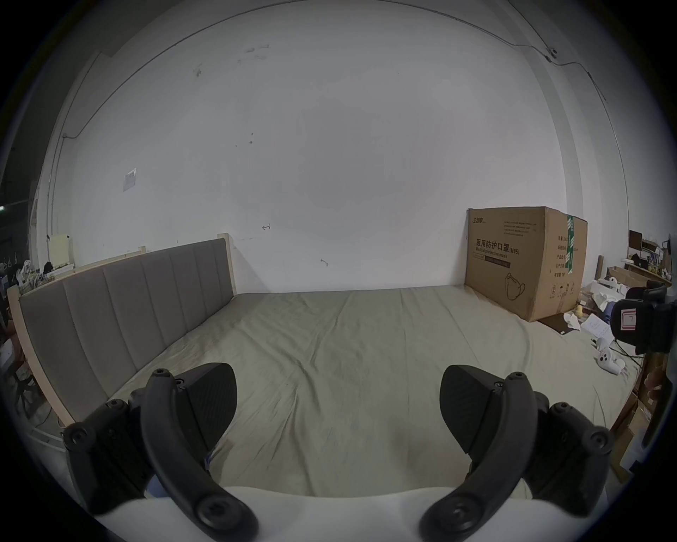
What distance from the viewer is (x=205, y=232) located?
109.3 cm

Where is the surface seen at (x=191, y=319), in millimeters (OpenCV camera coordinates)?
(-641, 207, 703)

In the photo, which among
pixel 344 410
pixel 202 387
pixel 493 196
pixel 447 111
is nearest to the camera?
pixel 202 387

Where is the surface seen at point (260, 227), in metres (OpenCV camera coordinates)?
(-0.457, -0.260, 1.099)

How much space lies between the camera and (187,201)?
104.1cm

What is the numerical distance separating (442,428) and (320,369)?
0.337m

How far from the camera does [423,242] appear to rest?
1.126 meters

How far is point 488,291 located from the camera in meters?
0.913

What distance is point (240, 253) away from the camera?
113.1 centimetres

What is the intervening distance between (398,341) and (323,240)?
709mm

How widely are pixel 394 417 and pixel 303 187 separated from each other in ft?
3.612

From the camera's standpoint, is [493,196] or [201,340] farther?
[493,196]

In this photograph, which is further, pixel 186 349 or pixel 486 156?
pixel 486 156

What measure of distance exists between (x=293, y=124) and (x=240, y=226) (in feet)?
2.271

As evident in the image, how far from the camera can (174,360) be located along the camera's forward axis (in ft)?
1.528

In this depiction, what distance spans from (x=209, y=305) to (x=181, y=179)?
0.924 meters

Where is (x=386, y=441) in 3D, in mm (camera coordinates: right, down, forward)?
(87, 310, 274)

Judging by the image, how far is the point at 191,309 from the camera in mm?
712

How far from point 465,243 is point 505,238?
36.7cm

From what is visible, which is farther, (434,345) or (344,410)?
(434,345)

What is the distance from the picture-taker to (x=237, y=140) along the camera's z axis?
3.171 feet

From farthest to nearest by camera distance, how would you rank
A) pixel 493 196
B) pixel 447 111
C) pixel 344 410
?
pixel 493 196 → pixel 447 111 → pixel 344 410

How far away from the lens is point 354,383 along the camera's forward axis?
0.439 meters
